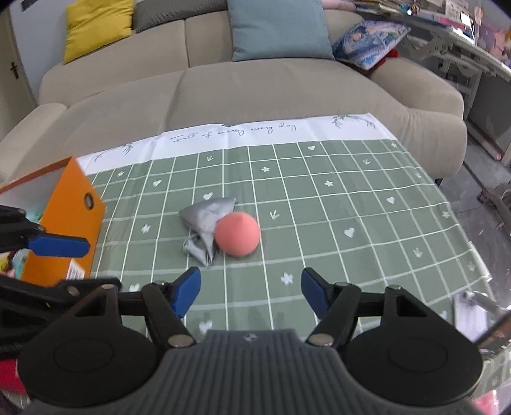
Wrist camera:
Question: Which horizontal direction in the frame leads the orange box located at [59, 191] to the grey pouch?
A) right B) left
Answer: A

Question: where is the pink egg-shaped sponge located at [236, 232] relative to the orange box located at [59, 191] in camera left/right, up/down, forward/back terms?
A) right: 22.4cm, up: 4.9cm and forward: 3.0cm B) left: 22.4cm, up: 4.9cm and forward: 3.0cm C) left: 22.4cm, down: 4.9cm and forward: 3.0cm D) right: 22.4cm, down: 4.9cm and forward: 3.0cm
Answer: D

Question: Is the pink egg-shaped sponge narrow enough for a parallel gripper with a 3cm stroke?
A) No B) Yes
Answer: A

